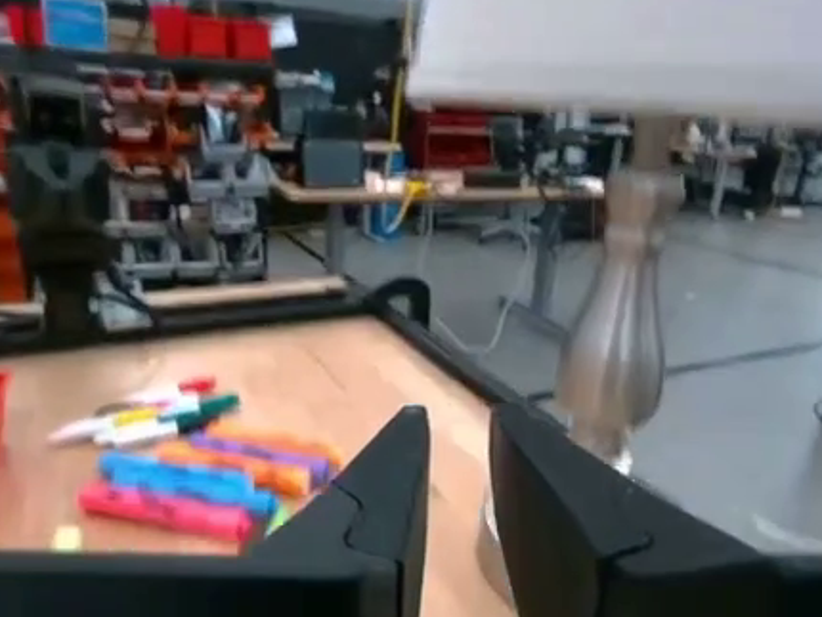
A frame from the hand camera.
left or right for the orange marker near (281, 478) Left
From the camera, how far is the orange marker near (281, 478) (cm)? Approximately 45.0 cm
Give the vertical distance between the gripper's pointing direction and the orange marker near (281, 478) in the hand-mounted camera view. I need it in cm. 20.9 cm down
